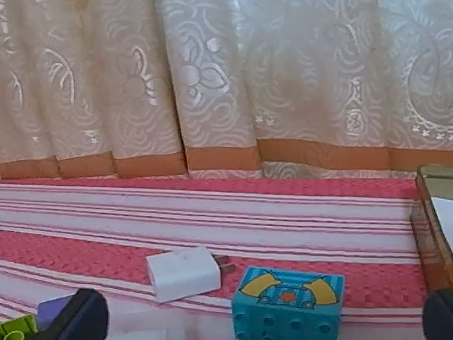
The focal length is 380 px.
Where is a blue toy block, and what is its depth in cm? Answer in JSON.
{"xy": [279, 309], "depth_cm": 20.5}
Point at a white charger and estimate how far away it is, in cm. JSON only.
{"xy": [183, 273], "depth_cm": 25.4}
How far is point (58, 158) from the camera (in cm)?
47.0
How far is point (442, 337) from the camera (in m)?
0.090
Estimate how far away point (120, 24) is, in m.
0.373
